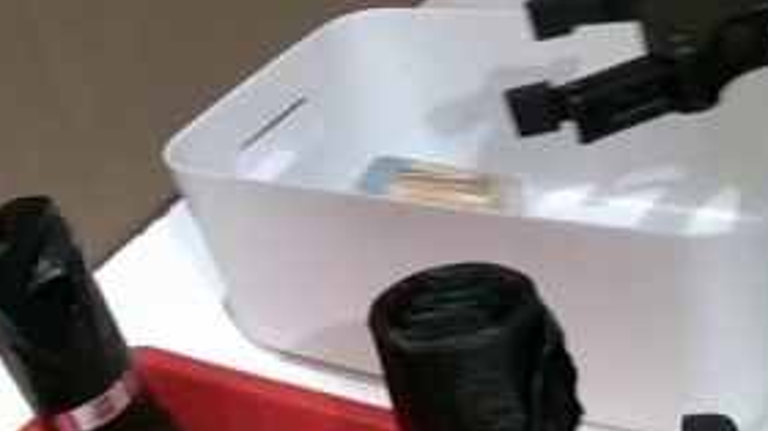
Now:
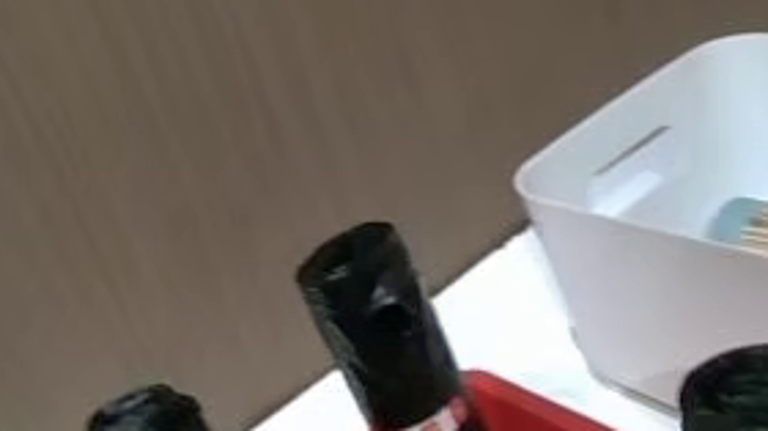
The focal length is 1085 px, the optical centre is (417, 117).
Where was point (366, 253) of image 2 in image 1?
[23, 228]
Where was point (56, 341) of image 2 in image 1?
out of view
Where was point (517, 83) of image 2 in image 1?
[151, 62]
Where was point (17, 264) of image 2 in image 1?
out of view
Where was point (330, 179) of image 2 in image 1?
out of view
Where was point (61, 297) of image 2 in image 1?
out of view
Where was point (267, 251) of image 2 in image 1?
out of view
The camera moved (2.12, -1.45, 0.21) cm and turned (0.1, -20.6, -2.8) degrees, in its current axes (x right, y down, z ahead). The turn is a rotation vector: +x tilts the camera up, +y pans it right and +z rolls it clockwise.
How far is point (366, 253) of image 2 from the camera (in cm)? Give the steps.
Match in image 1: (23, 228)
Lens distortion: small
Corrected for the turn = (23, 228) rotated by (-0.1, 20.6, 2.8) degrees = (424, 214)
Disparity in x = 424 − 366 = 58 px
Pixels from centre = 424 − 417 = 7 px
Depth = (focal length × move right − pixels from centre × move ahead) ÷ disparity = (1085 × 2.12 − 7 × 0.21) ÷ 58 = (2300.2 − 1.47) ÷ 58 = 2298.73 ÷ 58 = 39.6 cm
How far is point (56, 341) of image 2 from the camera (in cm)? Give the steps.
Match in image 1: out of view, so can't triangulate
Depth by eye ≈ 52.8 cm
